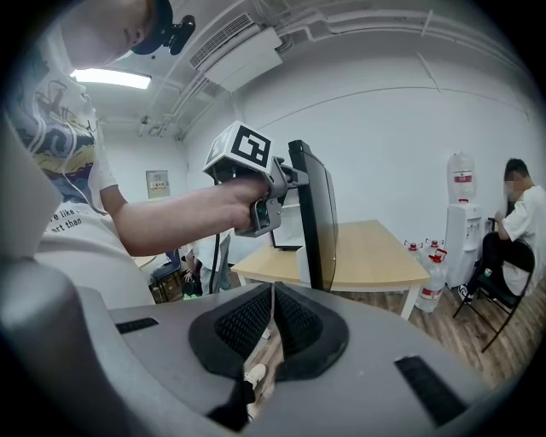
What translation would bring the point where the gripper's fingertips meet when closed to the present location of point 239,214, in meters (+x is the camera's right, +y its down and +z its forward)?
(-0.043, -0.059, 0.074)

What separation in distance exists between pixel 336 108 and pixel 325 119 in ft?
0.613

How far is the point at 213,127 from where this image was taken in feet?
6.356

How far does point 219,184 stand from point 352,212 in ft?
4.652

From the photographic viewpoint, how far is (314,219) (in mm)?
309

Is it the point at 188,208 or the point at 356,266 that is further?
the point at 356,266

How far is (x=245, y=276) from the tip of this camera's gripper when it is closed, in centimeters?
72.0

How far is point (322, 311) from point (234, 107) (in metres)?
2.464

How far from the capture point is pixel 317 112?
1191 millimetres

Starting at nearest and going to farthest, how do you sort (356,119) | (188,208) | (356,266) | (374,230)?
(188,208), (356,266), (374,230), (356,119)

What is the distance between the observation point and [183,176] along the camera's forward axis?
2.502 m

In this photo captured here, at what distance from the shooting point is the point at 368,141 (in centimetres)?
103.3

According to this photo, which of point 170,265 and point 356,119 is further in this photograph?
point 170,265

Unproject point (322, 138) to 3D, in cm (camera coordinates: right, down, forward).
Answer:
(53.7, -88.9, 124.4)

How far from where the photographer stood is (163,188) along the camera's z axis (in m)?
2.122

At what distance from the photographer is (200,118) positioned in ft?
6.539

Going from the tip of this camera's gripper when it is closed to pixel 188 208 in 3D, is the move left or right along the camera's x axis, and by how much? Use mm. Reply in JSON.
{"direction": "left", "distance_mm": 101}

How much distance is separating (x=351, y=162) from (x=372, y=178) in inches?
10.56

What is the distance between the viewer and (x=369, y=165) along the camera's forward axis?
1.081 m

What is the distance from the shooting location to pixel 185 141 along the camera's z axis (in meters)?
2.397

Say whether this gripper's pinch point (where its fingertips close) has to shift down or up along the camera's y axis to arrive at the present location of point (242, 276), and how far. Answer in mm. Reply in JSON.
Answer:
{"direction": "down", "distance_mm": 304}

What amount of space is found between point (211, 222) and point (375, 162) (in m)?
1.530

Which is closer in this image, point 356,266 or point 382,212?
point 356,266

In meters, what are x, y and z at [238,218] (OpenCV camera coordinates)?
(-0.051, -0.002, 0.181)

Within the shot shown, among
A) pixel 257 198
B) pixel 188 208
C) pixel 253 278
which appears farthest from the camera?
pixel 253 278

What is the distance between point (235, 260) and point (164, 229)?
2.424 meters

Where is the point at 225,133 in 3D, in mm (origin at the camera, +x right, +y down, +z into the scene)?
(-69, -121, 157)
